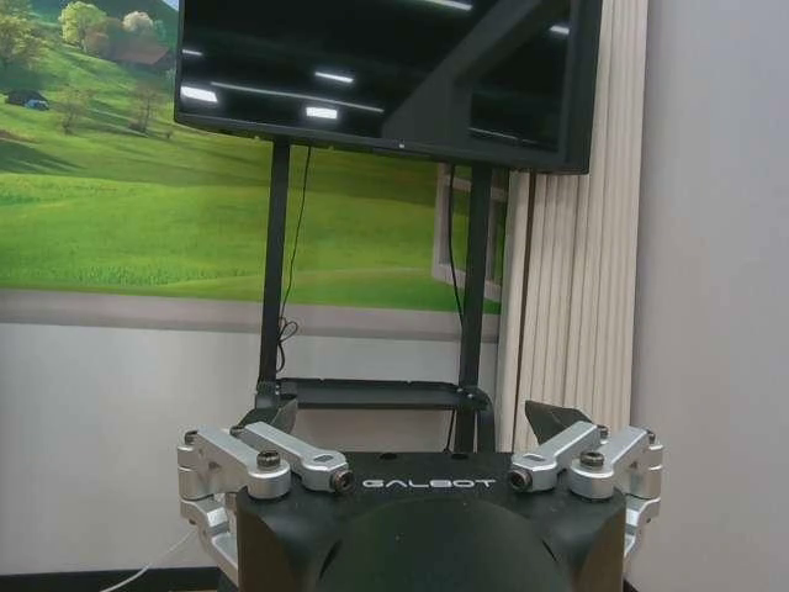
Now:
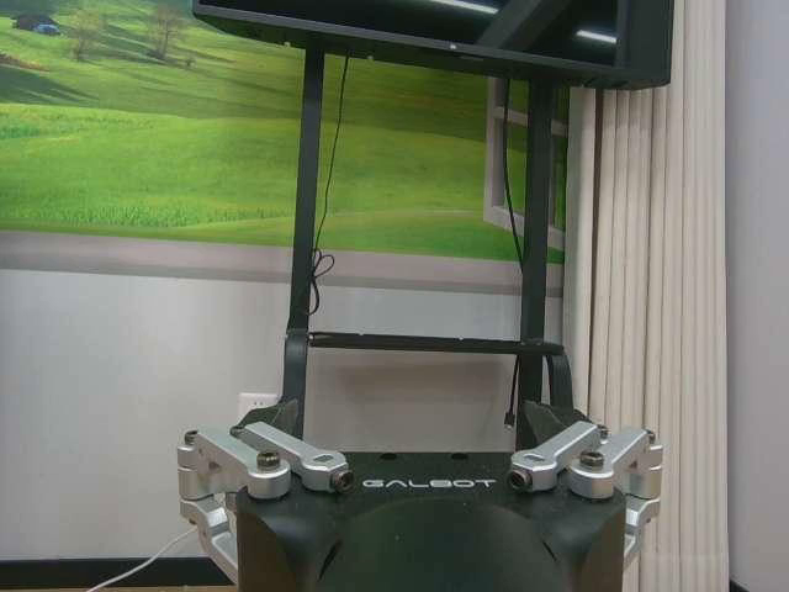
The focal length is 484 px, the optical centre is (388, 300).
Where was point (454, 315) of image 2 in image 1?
[403, 359]
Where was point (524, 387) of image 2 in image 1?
[461, 426]
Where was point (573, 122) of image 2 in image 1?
[510, 195]
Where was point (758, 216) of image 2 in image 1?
[659, 284]
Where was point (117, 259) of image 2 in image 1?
[106, 313]
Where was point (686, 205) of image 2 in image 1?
[601, 271]
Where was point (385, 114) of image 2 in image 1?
[345, 182]
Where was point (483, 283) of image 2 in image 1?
[430, 331]
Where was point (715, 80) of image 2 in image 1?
[631, 163]
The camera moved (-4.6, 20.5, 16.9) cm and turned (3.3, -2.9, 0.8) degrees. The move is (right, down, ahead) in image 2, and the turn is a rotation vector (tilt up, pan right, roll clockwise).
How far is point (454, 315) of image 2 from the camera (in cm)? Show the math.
Same point in image 1: (403, 359)
Lens distortion: small
Without the rotation = (403, 359) rotated by (-3.3, 2.9, -0.8) degrees = (429, 387)
Parallax in y = 387 − 315 = 72 px
Pixels from centre = 387 − 300 = 87 px
Depth = (focal length × move down − pixels from centre × move ahead) ÷ parallax = (484 × 20.5 − 87 × 16.9) ÷ 72 = (9922 − 1470.3) ÷ 72 = 8451.7 ÷ 72 = 117.4 cm
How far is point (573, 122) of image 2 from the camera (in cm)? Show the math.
Same point in image 1: (510, 195)
Lens distortion: small
Without the rotation = (510, 195) rotated by (-3.3, 2.9, -0.8) degrees = (534, 221)
Parallax in y = 221 − 122 = 99 px
Pixels from centre = 221 − 300 = -79 px
Depth = (focal length × move down − pixels from centre × move ahead) ÷ parallax = (484 × 20.5 − (-79) × 16.9) ÷ 99 = (9922 − (-1335.1)) ÷ 99 = 11257.1 ÷ 99 = 113.7 cm
